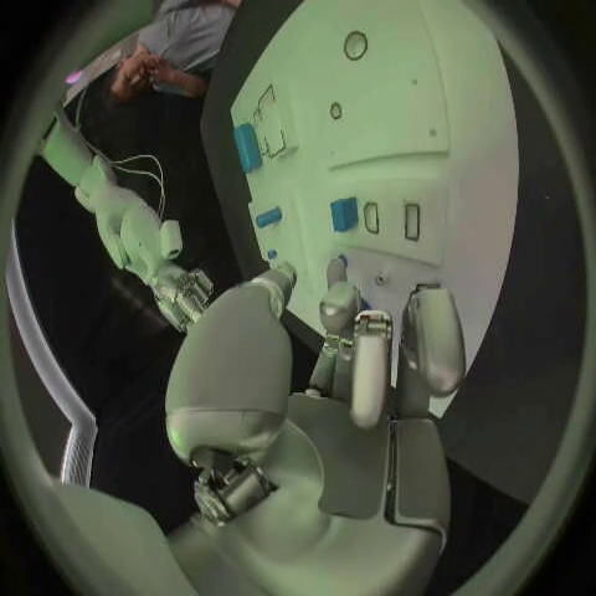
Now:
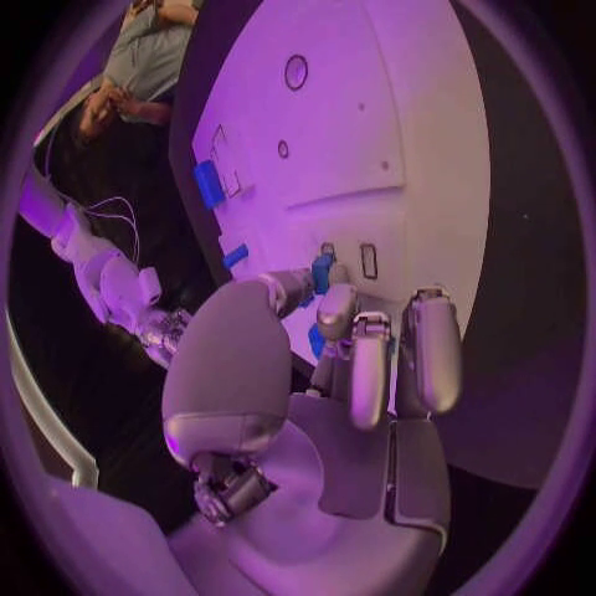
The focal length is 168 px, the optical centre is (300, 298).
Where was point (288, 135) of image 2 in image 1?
[343, 98]
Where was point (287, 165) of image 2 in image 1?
[338, 126]
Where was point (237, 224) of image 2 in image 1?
[273, 187]
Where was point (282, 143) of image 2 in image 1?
[335, 105]
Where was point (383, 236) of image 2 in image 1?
[427, 198]
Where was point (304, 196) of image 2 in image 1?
[353, 155]
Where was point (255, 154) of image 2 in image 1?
[303, 116]
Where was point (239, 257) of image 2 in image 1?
[270, 220]
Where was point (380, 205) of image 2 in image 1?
[426, 169]
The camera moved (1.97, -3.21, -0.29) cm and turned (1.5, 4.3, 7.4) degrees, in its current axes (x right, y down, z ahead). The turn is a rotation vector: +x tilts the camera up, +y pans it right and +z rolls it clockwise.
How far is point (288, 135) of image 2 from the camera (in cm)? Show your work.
Match in image 1: (343, 98)
Lens distortion: too large to triangulate
Depth by eye: about 10.9 cm
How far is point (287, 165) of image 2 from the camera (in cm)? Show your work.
Match in image 1: (338, 126)
Lens distortion: too large to triangulate
Depth by eye: about 12.5 cm
